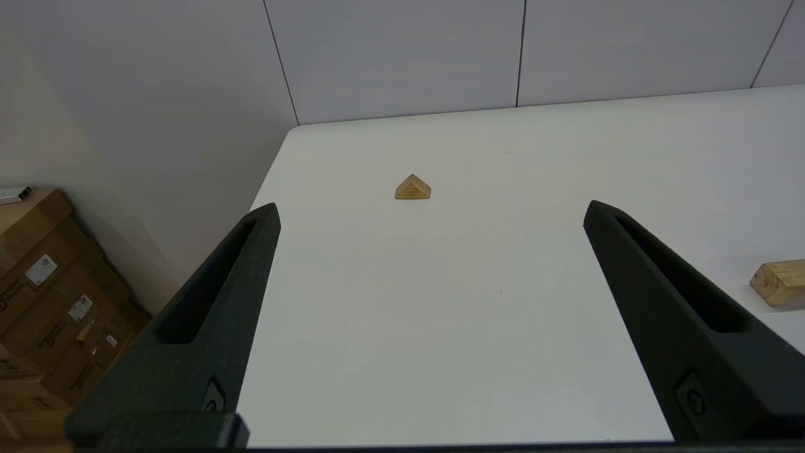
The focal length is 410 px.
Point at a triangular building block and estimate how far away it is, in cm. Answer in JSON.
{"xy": [413, 187], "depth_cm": 53.6}
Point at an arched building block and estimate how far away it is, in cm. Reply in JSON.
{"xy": [780, 284], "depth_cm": 35.5}
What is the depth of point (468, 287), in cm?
41.8
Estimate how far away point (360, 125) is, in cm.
71.6
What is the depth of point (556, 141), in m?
0.624
